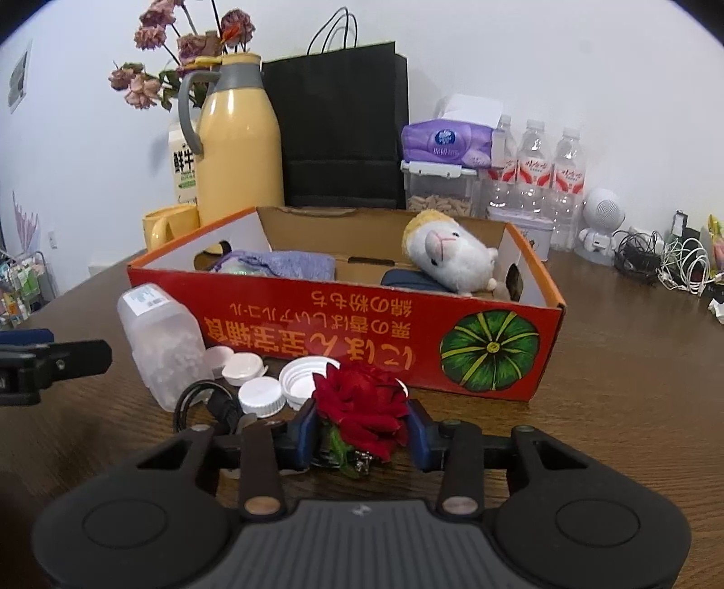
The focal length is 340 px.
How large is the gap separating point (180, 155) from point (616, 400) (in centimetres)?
70.0

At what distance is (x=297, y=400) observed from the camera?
0.621ft

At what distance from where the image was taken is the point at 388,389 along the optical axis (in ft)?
0.446

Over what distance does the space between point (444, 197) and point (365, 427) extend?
42.2 cm

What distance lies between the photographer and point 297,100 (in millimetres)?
467

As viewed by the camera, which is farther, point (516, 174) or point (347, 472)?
point (516, 174)

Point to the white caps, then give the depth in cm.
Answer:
[281, 385], 19.7 cm

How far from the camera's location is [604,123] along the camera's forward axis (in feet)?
1.326

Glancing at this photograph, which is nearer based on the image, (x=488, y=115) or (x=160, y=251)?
(x=160, y=251)

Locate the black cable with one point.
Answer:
(199, 406)

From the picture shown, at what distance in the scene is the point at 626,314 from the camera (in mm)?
314

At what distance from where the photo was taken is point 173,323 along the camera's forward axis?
0.175 m

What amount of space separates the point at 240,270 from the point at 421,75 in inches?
19.96

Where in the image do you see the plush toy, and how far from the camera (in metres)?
[453, 258], 0.244 metres

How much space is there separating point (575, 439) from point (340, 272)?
30.4 centimetres

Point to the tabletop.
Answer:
(611,408)

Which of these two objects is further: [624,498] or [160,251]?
[160,251]

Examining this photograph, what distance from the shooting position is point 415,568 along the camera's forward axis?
4.1 cm

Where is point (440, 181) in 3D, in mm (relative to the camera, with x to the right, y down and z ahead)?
(112, -209, 443)

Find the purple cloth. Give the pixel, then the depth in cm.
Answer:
(281, 263), 27.7 cm

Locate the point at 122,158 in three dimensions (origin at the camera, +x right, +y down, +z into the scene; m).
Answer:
(-0.728, -0.511, 0.729)

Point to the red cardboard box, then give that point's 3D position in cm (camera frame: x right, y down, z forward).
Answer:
(493, 347), at (7.5, 1.2, 18.4)

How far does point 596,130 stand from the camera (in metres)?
0.418
